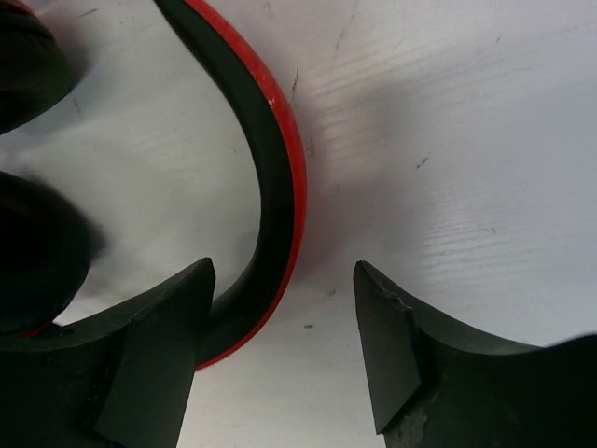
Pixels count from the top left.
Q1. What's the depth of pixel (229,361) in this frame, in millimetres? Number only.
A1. 194

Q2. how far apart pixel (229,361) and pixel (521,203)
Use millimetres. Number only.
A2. 157

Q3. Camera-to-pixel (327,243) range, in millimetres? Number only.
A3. 164

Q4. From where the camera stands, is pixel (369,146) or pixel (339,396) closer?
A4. pixel (369,146)

